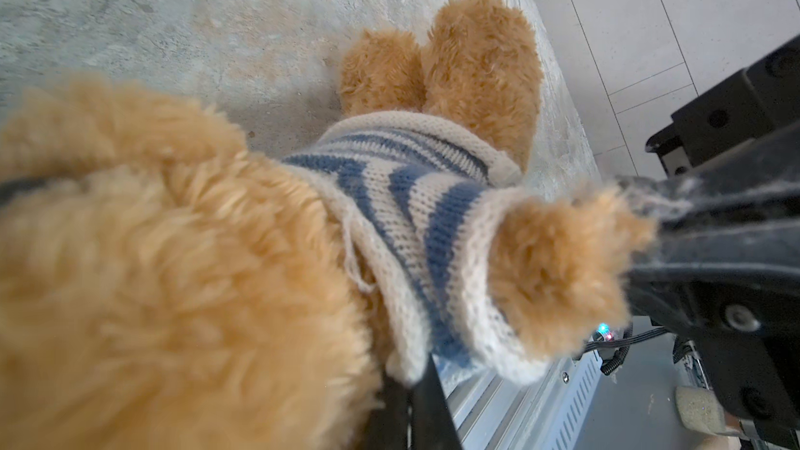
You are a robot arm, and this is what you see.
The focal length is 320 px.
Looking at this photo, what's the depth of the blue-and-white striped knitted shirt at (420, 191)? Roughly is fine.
roughly 8 centimeters
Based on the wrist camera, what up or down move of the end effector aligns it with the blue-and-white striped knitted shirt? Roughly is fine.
5 centimeters up
